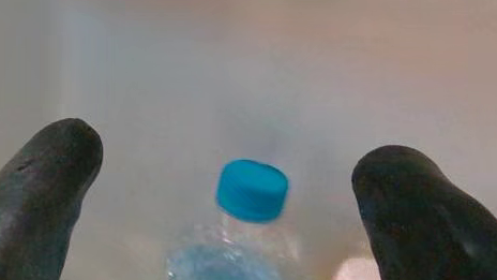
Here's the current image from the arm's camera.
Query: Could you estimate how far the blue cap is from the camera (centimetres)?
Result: 15.7
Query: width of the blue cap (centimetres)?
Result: 2.6
